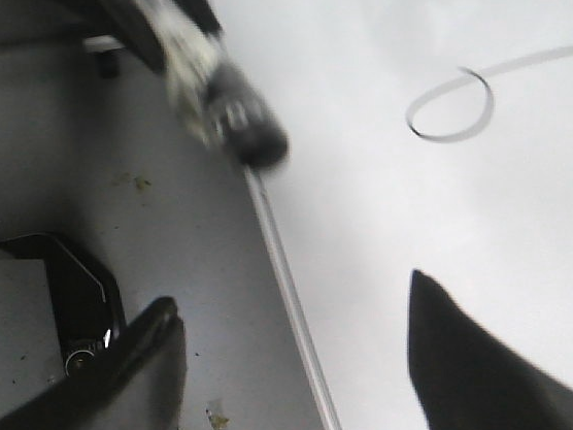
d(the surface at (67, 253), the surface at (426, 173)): 77.5 cm
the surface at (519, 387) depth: 7.5 cm
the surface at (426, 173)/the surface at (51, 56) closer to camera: the surface at (426, 173)
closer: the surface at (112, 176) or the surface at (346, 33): the surface at (346, 33)
